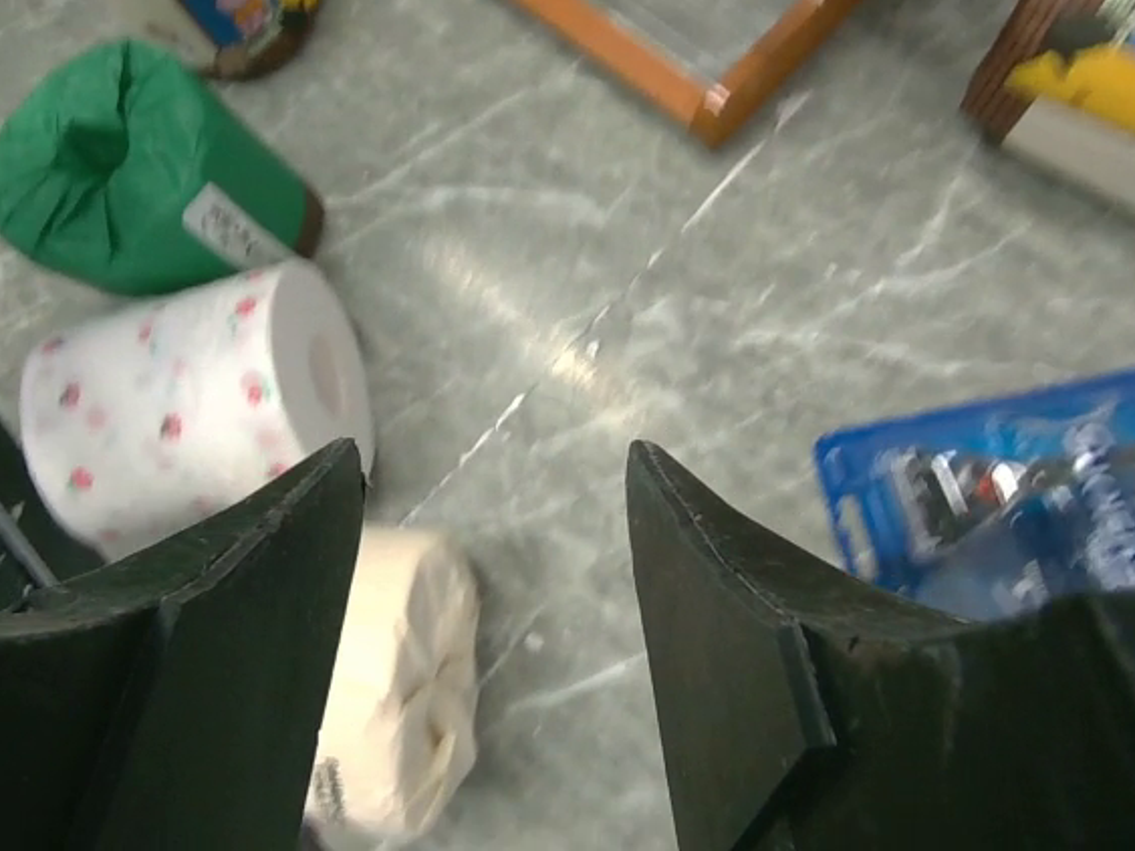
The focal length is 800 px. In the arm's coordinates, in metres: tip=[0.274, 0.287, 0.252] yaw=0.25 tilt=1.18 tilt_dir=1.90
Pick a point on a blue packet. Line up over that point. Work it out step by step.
Blue packet: pixel (984, 509)
Spot straight below the gripper: (609, 548)
Gap right in the image: about 0.161 m
Gap up in the image: about 0.013 m
Image right, in the arm's axes = (cos(yaw), sin(yaw)) = (cos(0.25), sin(0.25)) = (0.969, 0.247)
Image up, in the arm's axes = (-sin(yaw), cos(yaw)) = (-0.247, 0.969)
Move = gap right * image right + gap up * image up = 0.161 * (0.969, 0.247) + 0.013 * (-0.247, 0.969) = (0.153, 0.052) m
Target = tip + move = (0.274, 0.287) + (0.153, 0.052) = (0.427, 0.339) m
Distance to move = sqrt(0.153^2 + 0.052^2) = 0.162 m
Lined up before moving (within 0.02 m)? 0.162 >= 0.02, so no
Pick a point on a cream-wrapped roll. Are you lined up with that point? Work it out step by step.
Cream-wrapped roll: pixel (398, 745)
Spot straight below the gripper: (609, 548)
Gap right in the image: about -0.064 m
Gap up in the image: about -0.071 m
Image right, in the arm's axes = (cos(yaw), sin(yaw)) = (cos(0.25), sin(0.25)) = (0.969, 0.247)
Image up, in the arm's axes = (-sin(yaw), cos(yaw)) = (-0.247, 0.969)
Move = gap right * image right + gap up * image up = -0.064 * (0.969, 0.247) + (-0.071) * (-0.247, 0.969) = (-0.044, -0.085) m
Target = tip + move = (0.274, 0.287) + (-0.044, -0.085) = (0.230, 0.202) m
Distance to move = sqrt((-0.044)^2 + (-0.085)^2) = 0.096 m
Lined up (within 0.02 m)? 0.096 >= 0.02, so no
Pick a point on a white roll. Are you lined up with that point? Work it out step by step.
White roll: pixel (166, 408)
Spot straight below the gripper: (609, 548)
Gap right in the image: about -0.164 m
Gap up in the image: about 0.049 m
Image right, in the arm's axes = (cos(yaw), sin(yaw)) = (cos(0.25), sin(0.25)) = (0.969, 0.247)
Image up, in the arm's axes = (-sin(yaw), cos(yaw)) = (-0.247, 0.969)
Move = gap right * image right + gap up * image up = -0.164 * (0.969, 0.247) + 0.049 * (-0.247, 0.969) = (-0.171, 0.007) m
Target = tip + move = (0.274, 0.287) + (-0.171, 0.007) = (0.103, 0.294) m
Distance to move = sqrt((-0.171)^2 + 0.007^2) = 0.171 m
Lined up (within 0.02 m)? 0.171 >= 0.02, so no
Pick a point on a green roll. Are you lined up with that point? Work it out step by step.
Green roll: pixel (125, 180)
Spot straight below the gripper: (609, 548)
Gap right in the image: about -0.190 m
Gap up in the image: about 0.148 m
Image right, in the arm's axes = (cos(yaw), sin(yaw)) = (cos(0.25), sin(0.25)) = (0.969, 0.247)
Image up, in the arm's axes = (-sin(yaw), cos(yaw)) = (-0.247, 0.969)
Move = gap right * image right + gap up * image up = -0.190 * (0.969, 0.247) + 0.148 * (-0.247, 0.969) = (-0.221, 0.096) m
Target = tip + move = (0.274, 0.287) + (-0.221, 0.096) = (0.053, 0.383) m
Distance to move = sqrt((-0.221)^2 + 0.096^2) = 0.241 m
Lined up (within 0.02 m)? 0.241 >= 0.02, so no
